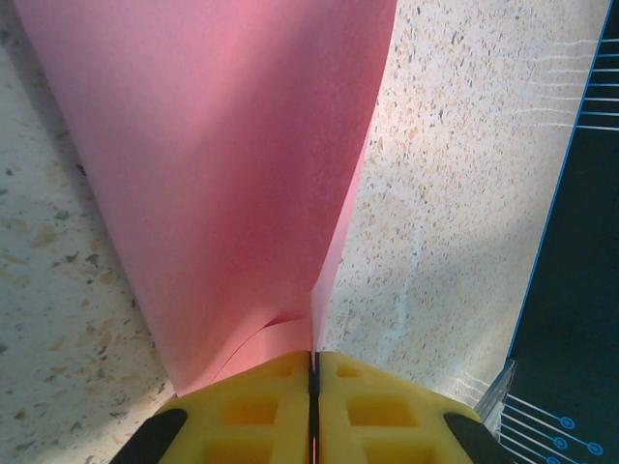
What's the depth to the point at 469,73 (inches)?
7.3

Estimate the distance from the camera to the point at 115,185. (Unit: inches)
2.9

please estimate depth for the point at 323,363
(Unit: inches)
3.1

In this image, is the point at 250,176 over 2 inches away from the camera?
yes

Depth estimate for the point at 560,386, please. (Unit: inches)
22.4

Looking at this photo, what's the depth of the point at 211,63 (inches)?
3.4

